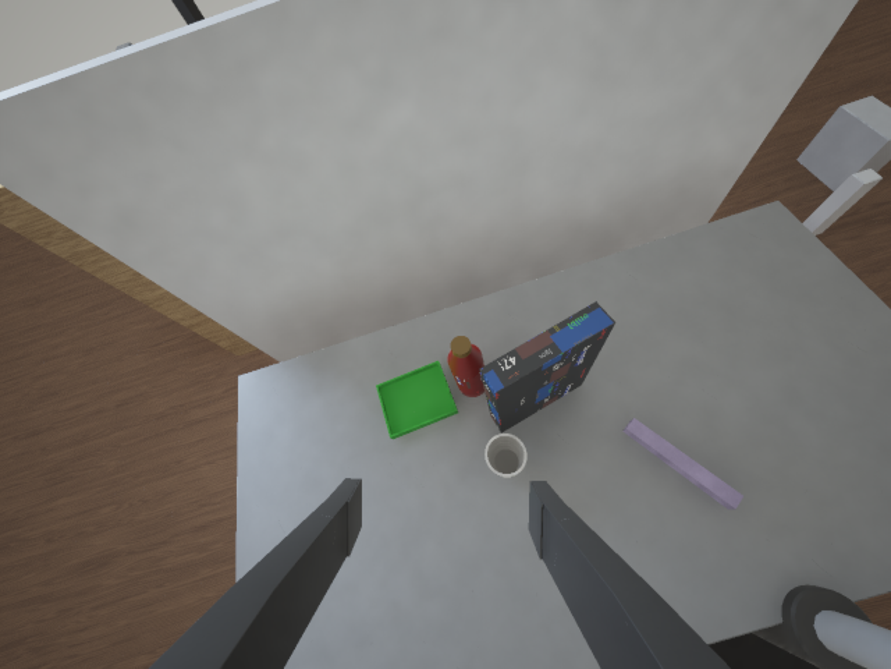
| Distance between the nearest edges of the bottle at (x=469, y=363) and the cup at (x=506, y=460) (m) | 0.092 m |
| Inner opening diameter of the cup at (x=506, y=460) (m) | 0.053 m |
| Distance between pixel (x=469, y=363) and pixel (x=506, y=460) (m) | 0.191 m |
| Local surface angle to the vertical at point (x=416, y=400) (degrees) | 90 degrees |
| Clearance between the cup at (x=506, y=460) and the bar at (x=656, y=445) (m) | 0.171 m |
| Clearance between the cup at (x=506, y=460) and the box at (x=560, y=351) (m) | 0.017 m |
